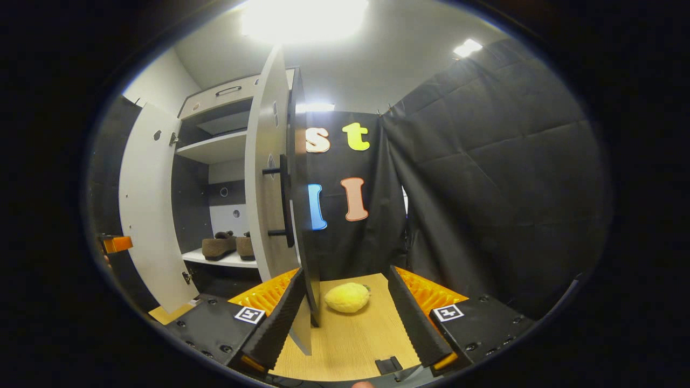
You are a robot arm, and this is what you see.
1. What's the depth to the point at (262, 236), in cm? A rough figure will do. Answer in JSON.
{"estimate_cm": 20}
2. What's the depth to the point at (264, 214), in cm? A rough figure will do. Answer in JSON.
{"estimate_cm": 22}
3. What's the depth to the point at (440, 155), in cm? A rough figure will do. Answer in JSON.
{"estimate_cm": 71}
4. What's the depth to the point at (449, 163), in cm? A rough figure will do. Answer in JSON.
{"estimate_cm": 66}
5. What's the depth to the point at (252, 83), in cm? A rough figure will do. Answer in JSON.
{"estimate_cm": 43}
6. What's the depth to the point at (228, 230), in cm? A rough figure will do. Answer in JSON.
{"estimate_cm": 69}
